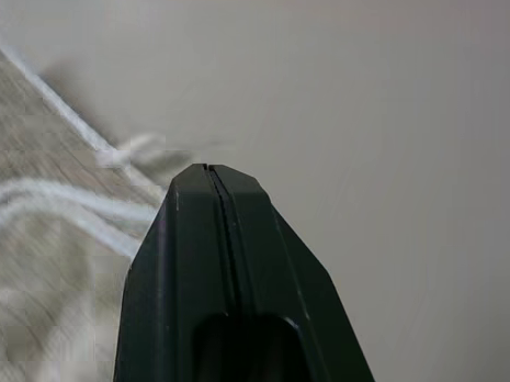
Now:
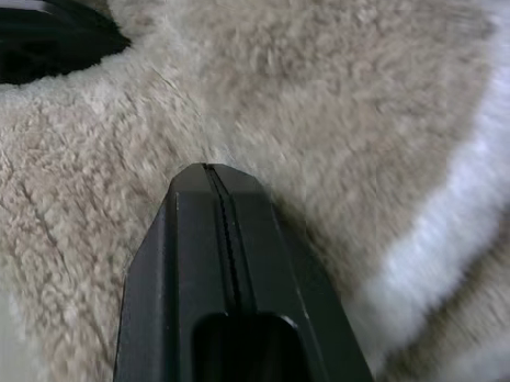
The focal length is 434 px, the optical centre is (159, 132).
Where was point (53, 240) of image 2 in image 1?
out of view
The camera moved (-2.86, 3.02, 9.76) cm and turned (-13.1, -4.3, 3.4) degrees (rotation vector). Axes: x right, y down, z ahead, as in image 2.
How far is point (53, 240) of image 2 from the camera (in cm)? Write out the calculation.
Same point in image 1: out of view, so can't triangulate
Depth by eye ~ 8.4 cm
